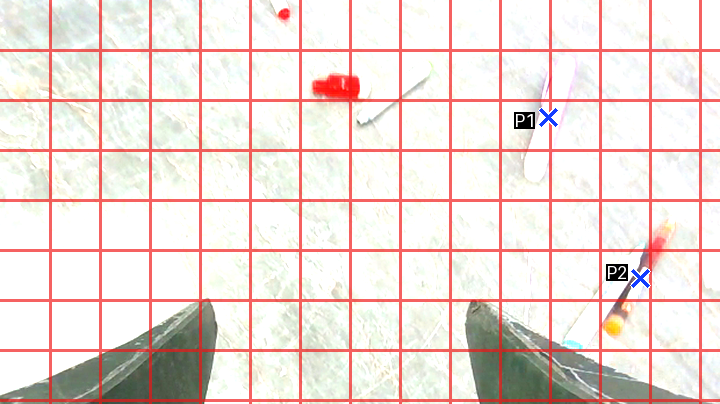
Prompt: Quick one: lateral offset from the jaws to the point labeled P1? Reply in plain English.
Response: Close to 154 mm right.

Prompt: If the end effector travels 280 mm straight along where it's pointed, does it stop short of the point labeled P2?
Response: No.

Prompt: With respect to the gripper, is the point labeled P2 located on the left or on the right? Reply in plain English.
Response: Going by the photo, right.

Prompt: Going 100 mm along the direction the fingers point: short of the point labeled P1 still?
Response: Yes.

